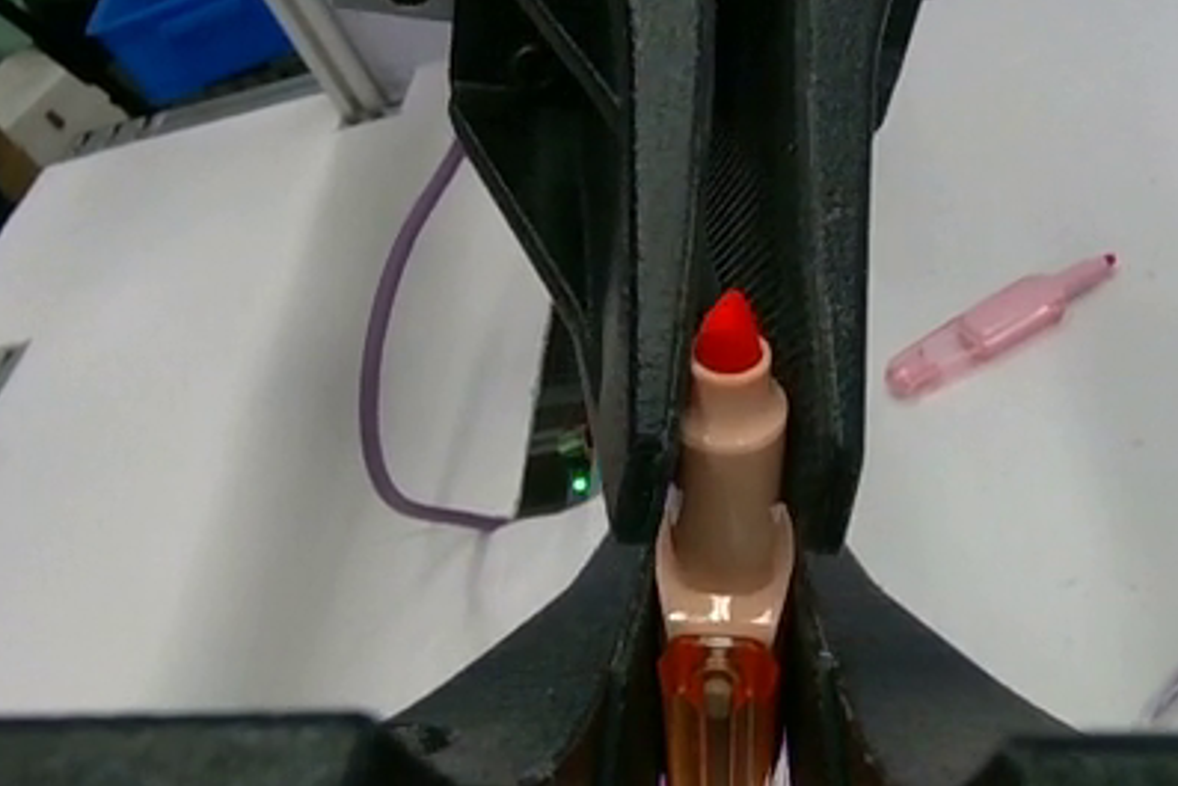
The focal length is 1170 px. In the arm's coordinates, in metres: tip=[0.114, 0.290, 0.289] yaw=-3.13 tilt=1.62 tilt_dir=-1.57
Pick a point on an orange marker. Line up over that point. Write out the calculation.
Orange marker: at (725, 553)
Spot straight below the gripper: (727, 487)
Error right in the picture ≈ 0.010 m
Error up in the picture ≈ -0.030 m
Picture right, in the arm's axes = (cos(yaw), sin(yaw)) = (cos(-3.13), sin(-3.13)) = (-1.000, -0.012)
Picture up, in the arm's axes = (-sin(yaw), cos(yaw)) = (0.012, -1.000)
Move = error right × picture right + error up × picture up = 0.010 × (-1.000, -0.012) + (-0.030) × (0.012, -1.000) = (-0.010, 0.030) m
Target = tip + move = (0.114, 0.290) + (-0.010, 0.030) = (0.104, 0.320) m
Length of the move = √((-0.010)² + 0.030²) = 0.032 m
Already lined up (within 0.02 m)? 0.032 ≥ 0.02, so no
